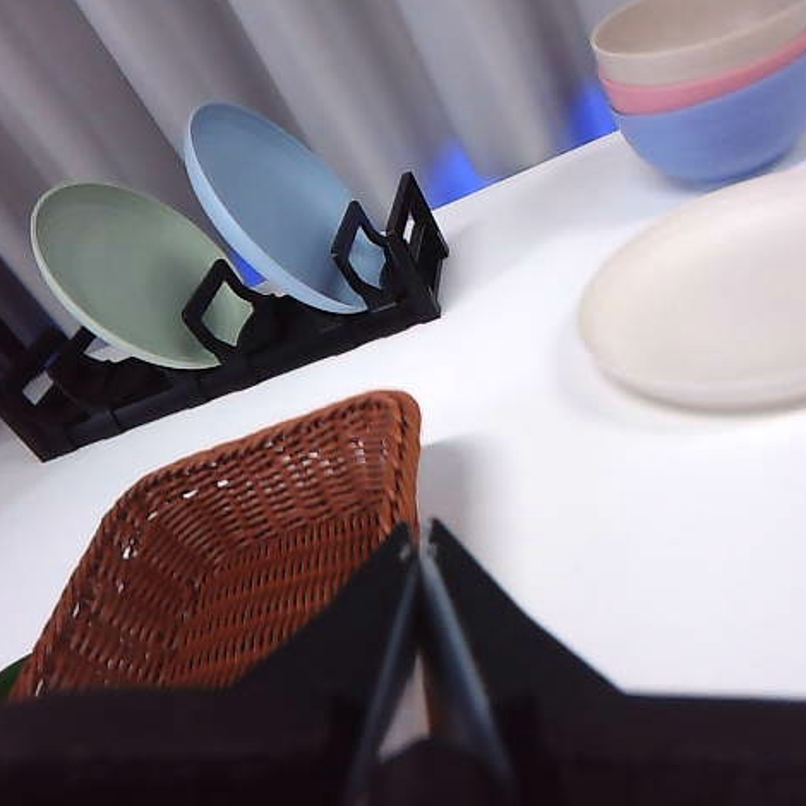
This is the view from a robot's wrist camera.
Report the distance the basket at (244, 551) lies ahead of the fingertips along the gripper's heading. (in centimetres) Around 26.8cm
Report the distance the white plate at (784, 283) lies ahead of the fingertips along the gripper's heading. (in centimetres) Around 31.0cm
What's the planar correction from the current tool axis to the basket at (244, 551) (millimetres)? Left 101mm, down 175mm
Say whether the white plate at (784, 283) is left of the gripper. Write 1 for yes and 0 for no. 0
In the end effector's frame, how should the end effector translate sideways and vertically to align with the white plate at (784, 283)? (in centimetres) Right 20.4cm, down 2.8cm
